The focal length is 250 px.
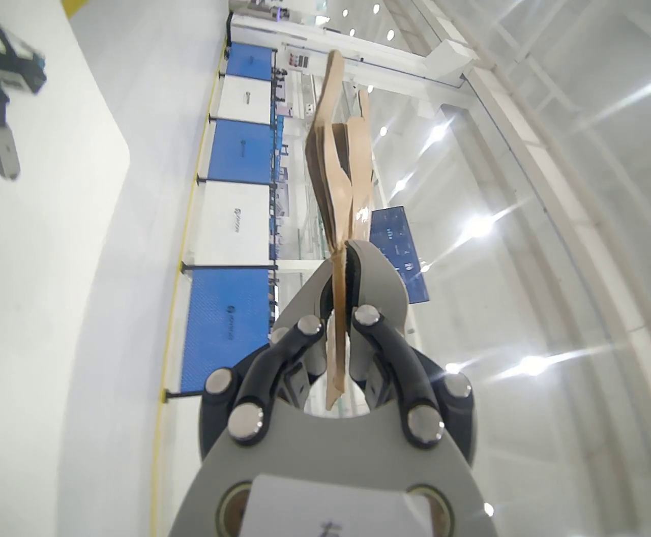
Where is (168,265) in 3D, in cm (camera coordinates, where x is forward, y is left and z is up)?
(285.3, 196.4, -18.4)

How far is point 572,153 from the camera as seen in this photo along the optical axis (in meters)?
2.760

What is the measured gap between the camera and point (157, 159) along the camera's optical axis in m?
2.455

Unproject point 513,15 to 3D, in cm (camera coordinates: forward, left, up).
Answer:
(306.4, -246.3, 317.7)

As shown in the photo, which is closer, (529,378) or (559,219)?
(559,219)

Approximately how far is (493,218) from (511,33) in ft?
8.311

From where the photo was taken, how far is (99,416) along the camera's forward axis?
144.4 cm

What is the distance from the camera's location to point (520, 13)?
2964mm

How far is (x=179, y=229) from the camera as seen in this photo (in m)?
3.230

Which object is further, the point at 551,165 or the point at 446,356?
the point at 446,356

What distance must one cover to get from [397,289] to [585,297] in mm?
3685

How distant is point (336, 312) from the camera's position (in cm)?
10.0

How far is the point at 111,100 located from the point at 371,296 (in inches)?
96.18

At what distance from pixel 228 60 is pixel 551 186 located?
18.906 ft

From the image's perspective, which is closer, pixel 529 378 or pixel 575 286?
pixel 575 286

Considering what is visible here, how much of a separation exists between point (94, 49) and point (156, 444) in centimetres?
335.7

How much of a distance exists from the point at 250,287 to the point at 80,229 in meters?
2.785

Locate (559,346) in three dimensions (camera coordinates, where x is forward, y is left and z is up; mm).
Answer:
(2740, -2689, -1147)

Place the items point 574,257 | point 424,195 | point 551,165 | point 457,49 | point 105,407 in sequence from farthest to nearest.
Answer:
point 424,195
point 457,49
point 551,165
point 574,257
point 105,407

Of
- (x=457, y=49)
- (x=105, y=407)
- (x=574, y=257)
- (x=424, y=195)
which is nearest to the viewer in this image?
(x=105, y=407)

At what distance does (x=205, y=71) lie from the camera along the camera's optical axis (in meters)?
4.081

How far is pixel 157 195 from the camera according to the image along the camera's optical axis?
2502 mm

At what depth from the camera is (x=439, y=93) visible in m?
3.997
